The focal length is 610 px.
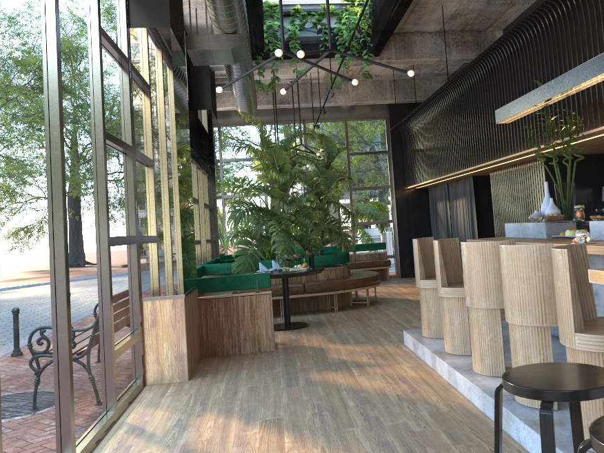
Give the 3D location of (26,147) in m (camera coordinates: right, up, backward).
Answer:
(-1.46, 0.43, -3.40)

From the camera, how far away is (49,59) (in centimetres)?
376

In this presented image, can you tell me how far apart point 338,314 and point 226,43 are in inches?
169

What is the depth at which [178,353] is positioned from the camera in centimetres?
577

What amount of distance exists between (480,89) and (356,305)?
391 cm

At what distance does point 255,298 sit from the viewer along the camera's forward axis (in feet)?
22.3

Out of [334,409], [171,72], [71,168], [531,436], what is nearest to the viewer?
[531,436]

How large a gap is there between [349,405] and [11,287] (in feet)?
8.08

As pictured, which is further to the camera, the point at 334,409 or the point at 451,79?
the point at 451,79

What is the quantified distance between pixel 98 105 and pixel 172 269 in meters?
1.71

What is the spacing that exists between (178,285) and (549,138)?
14.0ft

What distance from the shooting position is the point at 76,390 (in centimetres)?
405

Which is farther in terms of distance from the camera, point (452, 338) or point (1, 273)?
point (452, 338)

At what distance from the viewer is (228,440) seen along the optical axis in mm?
4046

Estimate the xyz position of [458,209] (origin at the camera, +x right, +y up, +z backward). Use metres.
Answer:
(3.04, 0.32, -11.67)

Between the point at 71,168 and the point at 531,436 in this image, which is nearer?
the point at 531,436

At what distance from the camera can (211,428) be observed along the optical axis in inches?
170

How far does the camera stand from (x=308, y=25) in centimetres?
1004

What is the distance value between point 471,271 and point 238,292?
525 cm

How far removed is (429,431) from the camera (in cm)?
383

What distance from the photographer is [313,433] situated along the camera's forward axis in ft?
13.2

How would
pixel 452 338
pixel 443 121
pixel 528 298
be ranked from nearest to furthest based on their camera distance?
pixel 528 298 → pixel 452 338 → pixel 443 121

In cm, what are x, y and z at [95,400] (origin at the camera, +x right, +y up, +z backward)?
(-141, -119, -445)
